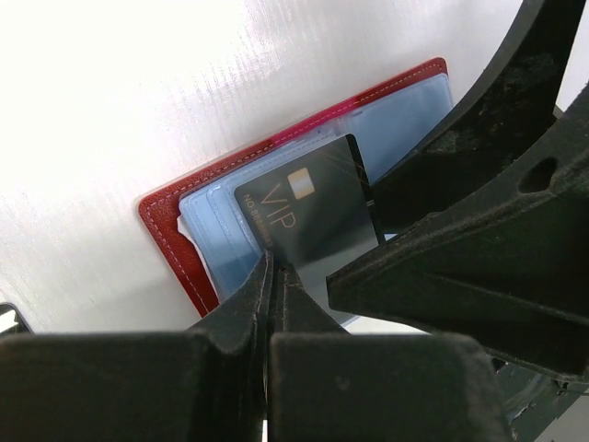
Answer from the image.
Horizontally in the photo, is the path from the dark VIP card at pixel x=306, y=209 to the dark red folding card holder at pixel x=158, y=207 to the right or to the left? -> left
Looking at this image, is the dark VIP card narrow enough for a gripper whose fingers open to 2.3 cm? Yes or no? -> no
